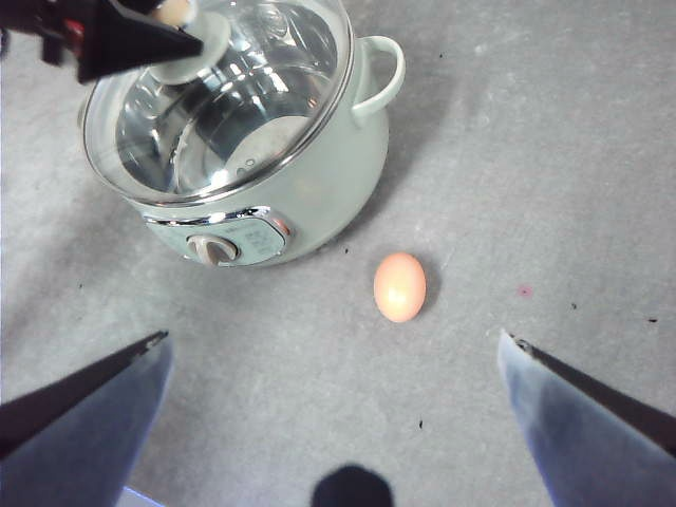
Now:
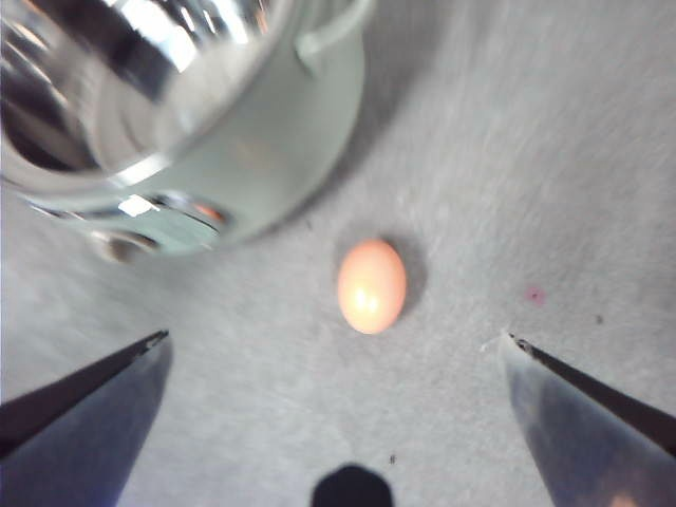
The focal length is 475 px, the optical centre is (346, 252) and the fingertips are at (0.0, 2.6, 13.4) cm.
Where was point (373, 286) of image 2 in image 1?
[401, 285]
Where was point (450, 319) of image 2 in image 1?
[461, 313]
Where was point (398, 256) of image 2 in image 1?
[420, 264]
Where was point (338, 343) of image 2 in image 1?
[373, 338]
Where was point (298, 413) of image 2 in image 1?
[342, 395]
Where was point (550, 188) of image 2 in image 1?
[530, 215]
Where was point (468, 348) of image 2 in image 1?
[476, 333]
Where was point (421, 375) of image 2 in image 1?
[441, 357]
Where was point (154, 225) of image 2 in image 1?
[240, 232]
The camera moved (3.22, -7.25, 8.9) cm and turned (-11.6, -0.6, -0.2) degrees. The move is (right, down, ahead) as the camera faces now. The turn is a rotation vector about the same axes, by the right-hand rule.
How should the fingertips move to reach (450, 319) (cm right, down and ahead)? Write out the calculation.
Match in image 1: (461, 313)
Lens distortion: small
With the camera's turn undone = (461, 313) rotated by (11.6, 0.6, 0.2) degrees = (466, 217)
Shift in y = 217 - 319 = -102 px
Pixels from centre = 217 - 252 = -35 px
Depth = (focal length * move down - pixels from centre * move ahead) / shift = (475 * (-7.25) - (-35) * 8.9) / (-102) = (-3443.75 - (-311.5)) / (-102) = -3132.25 / (-102) = 30.7 cm
Right of the camera = (x - centre x) * depth / focal length = (450 - 346) * 30.7 / 475 = 6.7 cm
Down from the camera = (y - centre y) * depth / focal length = (319 - 252) * 30.7 / 475 = 4.3 cm
Offset = (right, down, depth) - fingertips = (6.7, 4.3, 30.7) - (0.0, 2.6, 13.4) = (6.7, 1.7, 17.3) cm
Between the fingers? no
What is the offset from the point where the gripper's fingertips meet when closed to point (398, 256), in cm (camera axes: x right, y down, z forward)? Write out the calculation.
Match in image 1: (420, 264)
Lens distortion: small
With the camera's turn undone = (420, 264) rotated by (11.6, 0.6, 0.2) degrees = (426, 167)
Shift in y = 167 - 256 = -89 px
Pixels from centre = 167 - 252 = -85 px
Depth = (focal length * move down - pixels from centre * move ahead) / shift = (475 * (-7.25) - (-85) * 8.9) / (-89) = (-3443.75 - (-756.5)) / (-89) = -2687.25 / (-89) = 30.2 cm
Right of the camera = (x - centre x) * depth / focal length = (398 - 346) * 30.2 / 475 = 3.3 cm
Down from the camera = (y - centre y) * depth / focal length = (256 - 252) * 30.2 / 475 = 0.3 cm
Offset = (right, down, depth) - fingertips = (3.3, 0.3, 30.2) - (0.0, 2.6, 13.4) = (3.3, -2.3, 16.8) cm
Between the fingers? no
